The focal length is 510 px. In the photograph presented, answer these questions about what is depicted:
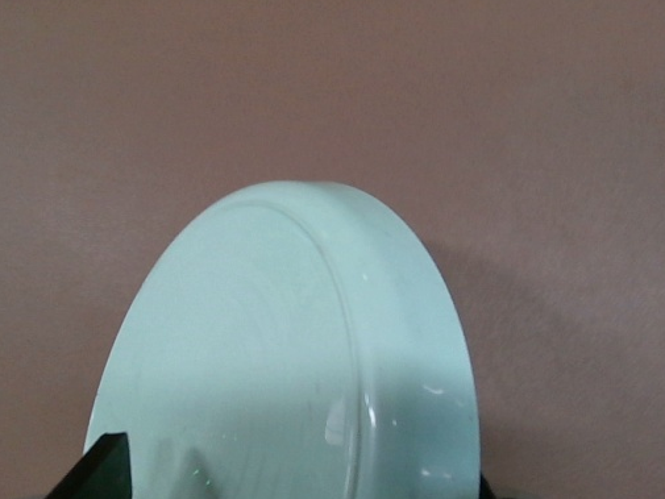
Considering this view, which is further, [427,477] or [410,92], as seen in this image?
[410,92]

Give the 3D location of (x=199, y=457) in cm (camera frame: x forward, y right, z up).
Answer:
(13.9, -3.7, -5.7)

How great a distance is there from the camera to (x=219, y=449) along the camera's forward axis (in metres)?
0.134

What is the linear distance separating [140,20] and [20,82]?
8.5 cm

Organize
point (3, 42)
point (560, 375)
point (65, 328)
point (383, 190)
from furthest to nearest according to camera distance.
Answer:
1. point (3, 42)
2. point (65, 328)
3. point (383, 190)
4. point (560, 375)

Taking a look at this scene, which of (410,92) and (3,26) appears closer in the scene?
(410,92)

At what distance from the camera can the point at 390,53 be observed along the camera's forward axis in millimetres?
241

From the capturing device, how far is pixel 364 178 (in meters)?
0.231

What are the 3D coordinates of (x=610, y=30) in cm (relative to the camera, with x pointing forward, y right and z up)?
(21.8, 11.7, 9.3)

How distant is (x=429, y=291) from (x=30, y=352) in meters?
0.228

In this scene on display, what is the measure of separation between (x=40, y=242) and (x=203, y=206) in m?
0.099

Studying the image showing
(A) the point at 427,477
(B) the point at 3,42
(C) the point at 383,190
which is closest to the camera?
(A) the point at 427,477

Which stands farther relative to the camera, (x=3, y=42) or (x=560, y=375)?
(x=3, y=42)

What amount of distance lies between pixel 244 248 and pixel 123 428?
79mm

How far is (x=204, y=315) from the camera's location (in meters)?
0.153

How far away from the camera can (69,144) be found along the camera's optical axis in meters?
0.278

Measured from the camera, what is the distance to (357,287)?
115 mm

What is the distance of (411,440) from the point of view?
10.4 cm

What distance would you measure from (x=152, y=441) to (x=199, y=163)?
142 millimetres

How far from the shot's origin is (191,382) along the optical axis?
15.0 cm

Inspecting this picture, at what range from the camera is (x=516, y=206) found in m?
0.213

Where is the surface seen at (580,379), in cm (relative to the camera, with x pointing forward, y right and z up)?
(19.4, 9.3, -4.9)

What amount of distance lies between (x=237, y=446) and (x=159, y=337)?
0.055 meters
